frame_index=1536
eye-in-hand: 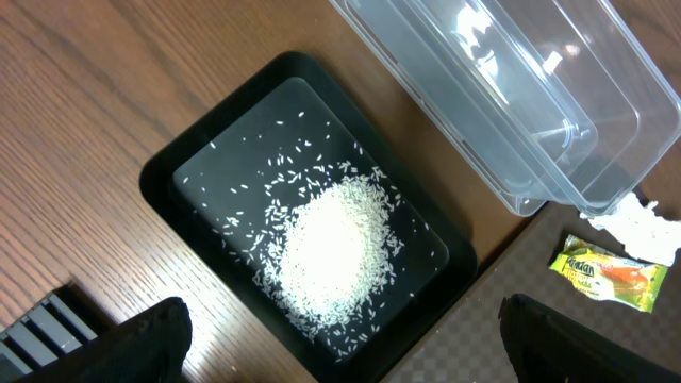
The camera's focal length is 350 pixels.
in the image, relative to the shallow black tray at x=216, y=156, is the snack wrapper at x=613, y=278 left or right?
right
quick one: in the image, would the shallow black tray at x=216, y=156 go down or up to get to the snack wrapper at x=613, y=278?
down
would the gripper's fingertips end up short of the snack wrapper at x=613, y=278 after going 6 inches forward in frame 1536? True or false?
true
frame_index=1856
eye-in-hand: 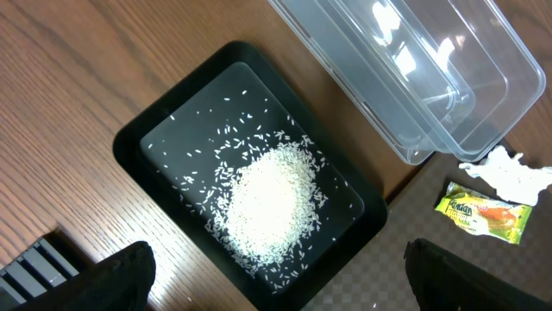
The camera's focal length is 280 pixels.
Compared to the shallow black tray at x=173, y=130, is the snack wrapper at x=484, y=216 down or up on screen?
down
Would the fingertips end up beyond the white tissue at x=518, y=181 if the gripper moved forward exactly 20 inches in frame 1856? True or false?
true
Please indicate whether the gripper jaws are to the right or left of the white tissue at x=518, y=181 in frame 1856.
left
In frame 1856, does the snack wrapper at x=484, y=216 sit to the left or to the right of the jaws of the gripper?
right
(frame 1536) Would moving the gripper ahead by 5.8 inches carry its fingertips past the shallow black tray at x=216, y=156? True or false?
false
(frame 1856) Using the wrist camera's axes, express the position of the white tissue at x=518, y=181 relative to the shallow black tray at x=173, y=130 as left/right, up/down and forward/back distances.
17.8 inches to the right; 2.5 inches down; 2.2 inches forward
